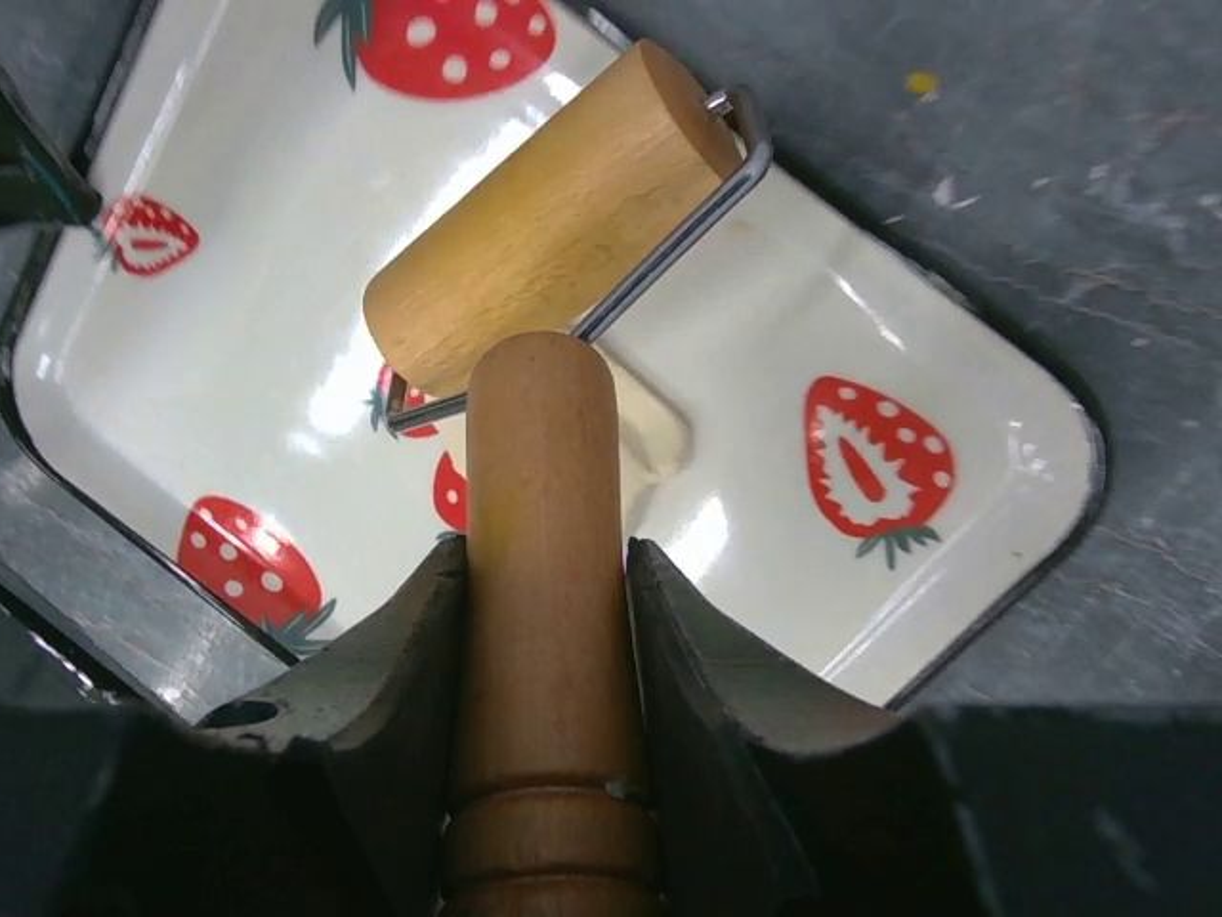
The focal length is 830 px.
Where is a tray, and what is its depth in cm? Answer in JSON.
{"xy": [860, 453], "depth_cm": 27.7}
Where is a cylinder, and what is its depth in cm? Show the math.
Location: (539, 239)
Edges: (395, 369), (703, 94)
Apparent size = sqrt((703 - 395)^2 + (369 - 94)^2) = 413 px
Real size ≈ 9.3 cm
Depth = focal length * real size / apparent size = 830 * 9.3 / 413 = 18.7 cm
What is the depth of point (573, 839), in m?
0.10
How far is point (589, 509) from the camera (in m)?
0.13
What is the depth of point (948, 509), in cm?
27.4
